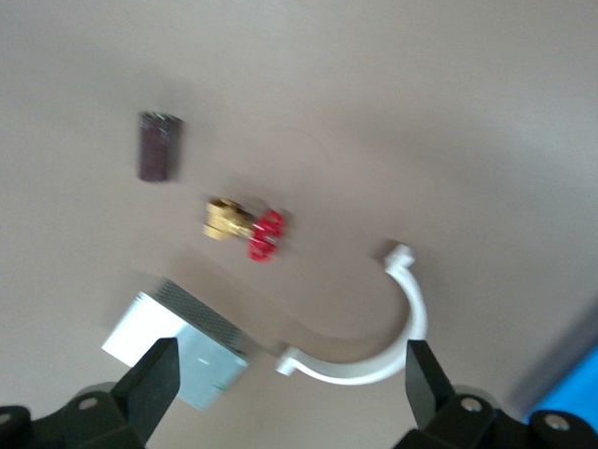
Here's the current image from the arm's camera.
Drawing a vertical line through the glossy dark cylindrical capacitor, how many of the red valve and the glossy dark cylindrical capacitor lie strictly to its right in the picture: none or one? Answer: one
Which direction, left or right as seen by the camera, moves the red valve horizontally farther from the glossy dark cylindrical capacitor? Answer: right
